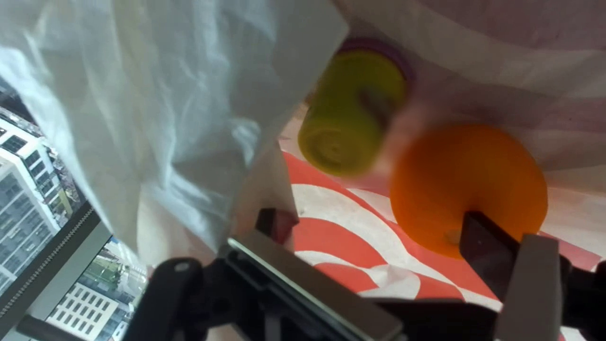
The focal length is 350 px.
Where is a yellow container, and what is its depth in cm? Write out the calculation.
Location: (362, 86)
Edge pixels: (321, 170), (384, 46)
Size in pixels = √((384 - 321)² + (170 - 46)²) = 139 px
True size ≈ 6.6 cm
Depth = focal length × true size / size in pixels = 350 × 6.6 / 139 = 16.6 cm
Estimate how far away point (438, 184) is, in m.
0.164
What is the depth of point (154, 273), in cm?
9.8
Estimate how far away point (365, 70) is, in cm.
16.0
